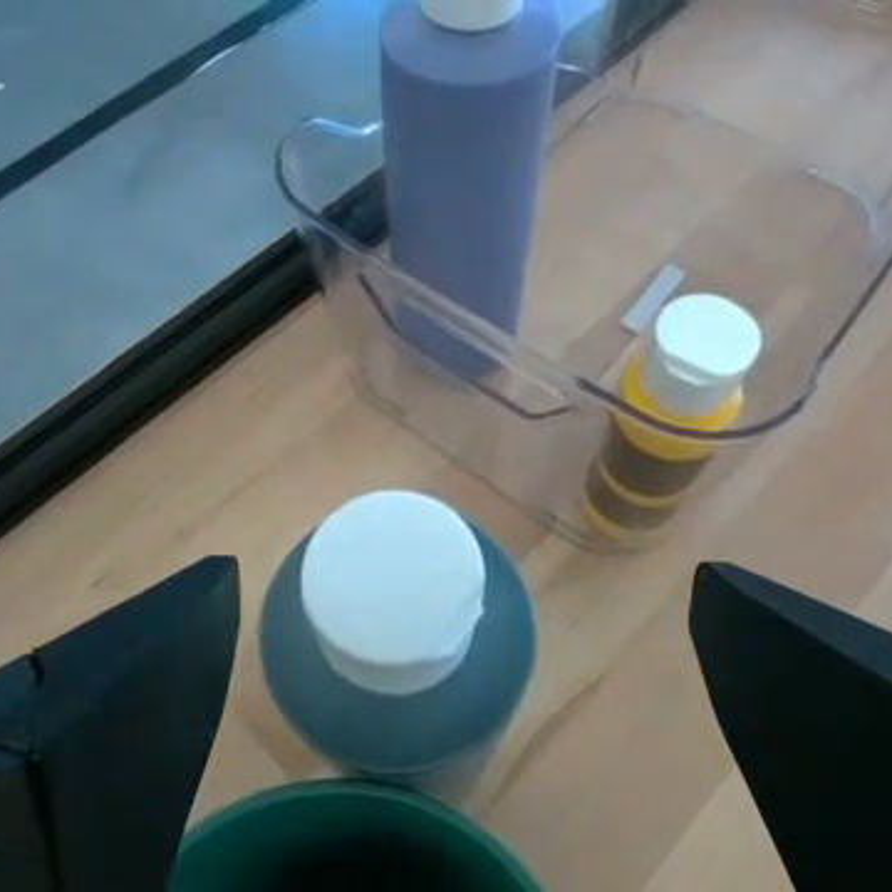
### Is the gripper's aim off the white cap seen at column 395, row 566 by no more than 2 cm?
yes

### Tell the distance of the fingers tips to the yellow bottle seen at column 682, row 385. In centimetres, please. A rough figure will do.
13

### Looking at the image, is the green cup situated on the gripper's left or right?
left

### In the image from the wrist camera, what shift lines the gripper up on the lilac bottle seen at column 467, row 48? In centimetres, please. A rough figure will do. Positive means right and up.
[+1, +8]

